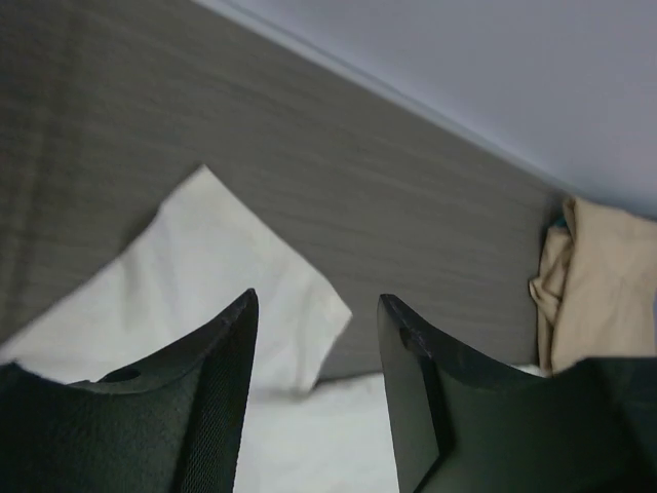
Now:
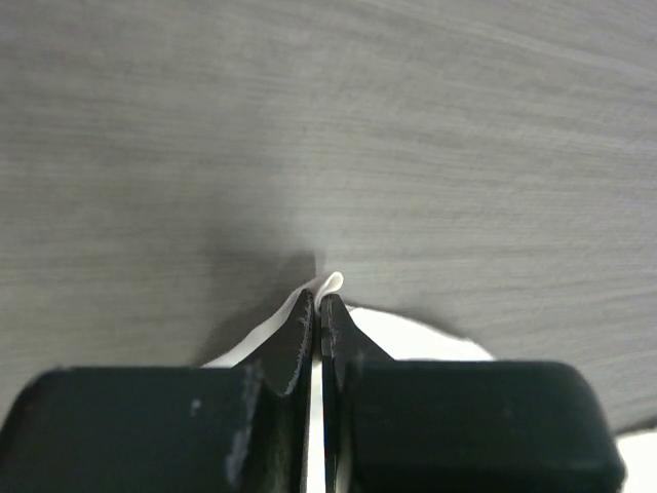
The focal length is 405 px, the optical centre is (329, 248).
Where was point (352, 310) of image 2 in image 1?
[253, 222]
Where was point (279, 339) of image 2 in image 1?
on the gripper
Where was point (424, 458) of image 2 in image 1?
on the gripper
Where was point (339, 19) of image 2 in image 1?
[259, 88]
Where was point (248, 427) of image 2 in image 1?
on the gripper
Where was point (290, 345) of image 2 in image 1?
on the gripper
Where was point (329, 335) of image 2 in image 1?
on the gripper
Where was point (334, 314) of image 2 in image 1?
on the gripper
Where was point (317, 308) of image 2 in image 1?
on the gripper
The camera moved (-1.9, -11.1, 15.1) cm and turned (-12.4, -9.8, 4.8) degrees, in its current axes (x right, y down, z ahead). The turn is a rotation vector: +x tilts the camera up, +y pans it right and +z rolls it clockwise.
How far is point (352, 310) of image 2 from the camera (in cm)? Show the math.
Same point in image 1: (253, 222)
Lens distortion: small
With the camera's turn undone = (253, 222) rotated by (12.4, 9.8, -4.8) degrees = (316, 136)
Disparity in y = 136 - 310 = -174 px
Pixels from centre = 136 - 248 = -112 px
Depth = (focal length * move down - pixels from centre * move ahead) / disparity = (405 * (-11.1) - (-112) * 15.1) / (-174) = (-4495.5 - (-1691.2)) / (-174) = -2804.3 / (-174) = 16.1 cm
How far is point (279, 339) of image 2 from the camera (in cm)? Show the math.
Same point in image 1: it moves with the camera, so can't triangulate
Estimated depth ~ 9.7 cm
